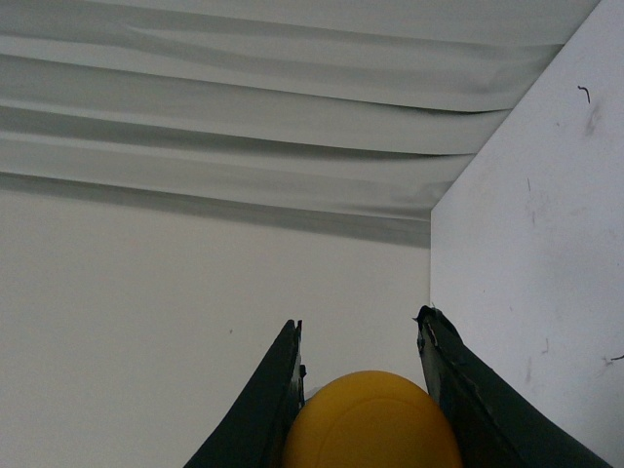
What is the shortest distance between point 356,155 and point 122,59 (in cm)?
37.8

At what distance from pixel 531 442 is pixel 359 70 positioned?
491 millimetres

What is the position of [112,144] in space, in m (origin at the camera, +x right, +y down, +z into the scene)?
(-0.350, -0.164, 0.674)

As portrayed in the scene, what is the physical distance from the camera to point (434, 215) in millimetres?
881

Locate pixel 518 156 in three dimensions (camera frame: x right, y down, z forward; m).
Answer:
(0.288, -0.115, 0.542)

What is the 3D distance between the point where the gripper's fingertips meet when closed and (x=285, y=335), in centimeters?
1.9

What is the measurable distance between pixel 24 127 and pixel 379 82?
584 mm

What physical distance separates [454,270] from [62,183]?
871 millimetres

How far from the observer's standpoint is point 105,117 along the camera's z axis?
1.961 ft

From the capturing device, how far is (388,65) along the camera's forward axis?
0.479m

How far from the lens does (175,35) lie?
442 millimetres

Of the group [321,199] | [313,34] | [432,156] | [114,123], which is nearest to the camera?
[313,34]

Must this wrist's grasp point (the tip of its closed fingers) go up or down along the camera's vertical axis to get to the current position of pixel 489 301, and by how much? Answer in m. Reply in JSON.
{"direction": "down", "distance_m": 0.072}

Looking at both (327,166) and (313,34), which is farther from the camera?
(327,166)

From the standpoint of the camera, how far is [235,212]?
89.2cm

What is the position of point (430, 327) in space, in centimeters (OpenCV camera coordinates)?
(2.8, 2.1, 9.3)

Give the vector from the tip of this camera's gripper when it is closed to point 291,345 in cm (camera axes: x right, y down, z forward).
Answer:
(-1.3, 0.0, -1.7)

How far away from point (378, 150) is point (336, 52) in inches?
8.94

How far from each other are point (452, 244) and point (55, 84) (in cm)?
70.1

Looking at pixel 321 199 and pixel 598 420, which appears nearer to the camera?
pixel 598 420

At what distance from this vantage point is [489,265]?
0.593 m

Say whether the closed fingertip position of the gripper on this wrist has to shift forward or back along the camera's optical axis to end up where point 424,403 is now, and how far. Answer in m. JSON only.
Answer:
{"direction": "back", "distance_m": 0.024}

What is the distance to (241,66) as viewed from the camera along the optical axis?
482 mm

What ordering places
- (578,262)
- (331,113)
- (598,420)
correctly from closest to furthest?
(598,420)
(578,262)
(331,113)

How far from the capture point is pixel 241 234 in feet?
2.882

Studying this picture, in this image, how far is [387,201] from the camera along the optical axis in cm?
83.9
